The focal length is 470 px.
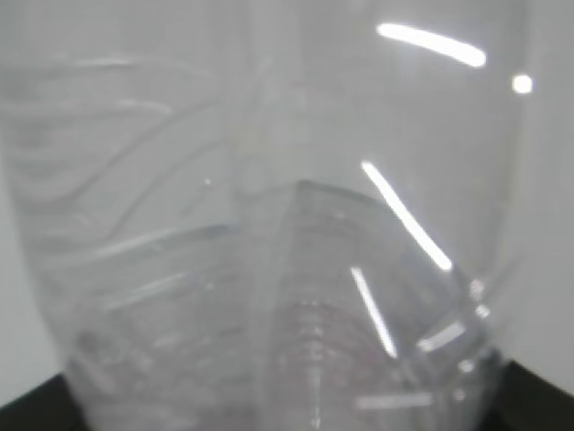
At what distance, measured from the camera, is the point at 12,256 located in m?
0.366

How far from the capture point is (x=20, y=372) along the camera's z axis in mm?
367

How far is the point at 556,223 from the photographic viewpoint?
0.287 metres

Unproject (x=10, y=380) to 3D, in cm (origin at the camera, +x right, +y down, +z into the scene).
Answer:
(-20.5, 12.2, 36.0)

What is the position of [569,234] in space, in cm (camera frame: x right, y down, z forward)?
(16.8, 1.1, 28.3)

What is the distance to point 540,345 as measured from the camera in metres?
0.277

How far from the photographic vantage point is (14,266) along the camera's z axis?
0.367 meters

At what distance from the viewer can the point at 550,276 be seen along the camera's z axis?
0.929ft

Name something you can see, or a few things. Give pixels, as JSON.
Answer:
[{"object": "clear ribbed bottle", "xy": [269, 231]}]

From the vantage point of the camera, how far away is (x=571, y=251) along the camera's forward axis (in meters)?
0.281

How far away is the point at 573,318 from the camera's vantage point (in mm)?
276
